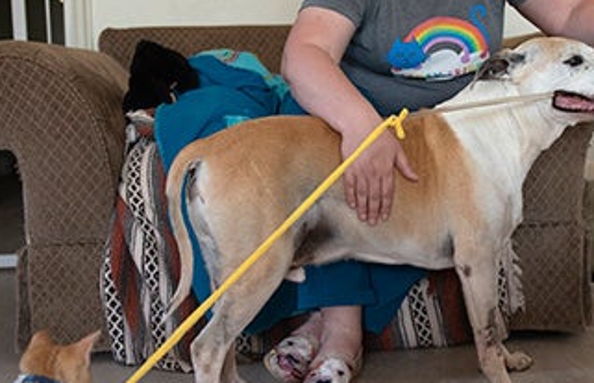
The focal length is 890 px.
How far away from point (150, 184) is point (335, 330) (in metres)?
0.51

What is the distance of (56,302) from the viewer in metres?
1.99

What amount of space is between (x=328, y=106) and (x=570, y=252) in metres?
0.77

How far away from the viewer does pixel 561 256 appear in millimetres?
2004

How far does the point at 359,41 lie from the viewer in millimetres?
1840

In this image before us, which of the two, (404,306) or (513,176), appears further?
(404,306)

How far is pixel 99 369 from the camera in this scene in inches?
78.7

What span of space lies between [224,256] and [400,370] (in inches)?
22.0

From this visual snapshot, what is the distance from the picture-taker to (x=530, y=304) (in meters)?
2.01

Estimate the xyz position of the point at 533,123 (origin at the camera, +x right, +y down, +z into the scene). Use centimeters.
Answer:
(45, -13, 166)

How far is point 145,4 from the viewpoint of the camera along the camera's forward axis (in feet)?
10.6

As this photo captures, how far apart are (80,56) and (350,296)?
920 millimetres

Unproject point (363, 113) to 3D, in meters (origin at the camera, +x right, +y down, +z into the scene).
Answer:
(0.12, -0.14, 1.55)

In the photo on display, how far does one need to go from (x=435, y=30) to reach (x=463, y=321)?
0.67 metres

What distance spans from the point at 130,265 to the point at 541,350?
0.93 m

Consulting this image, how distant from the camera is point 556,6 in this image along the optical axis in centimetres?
185

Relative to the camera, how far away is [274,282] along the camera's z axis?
1532 millimetres

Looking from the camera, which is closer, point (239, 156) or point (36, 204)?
point (239, 156)

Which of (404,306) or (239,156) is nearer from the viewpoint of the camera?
(239,156)

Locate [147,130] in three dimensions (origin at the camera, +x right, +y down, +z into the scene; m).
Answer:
(-0.34, -0.14, 2.04)

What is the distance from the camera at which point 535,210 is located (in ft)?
6.57
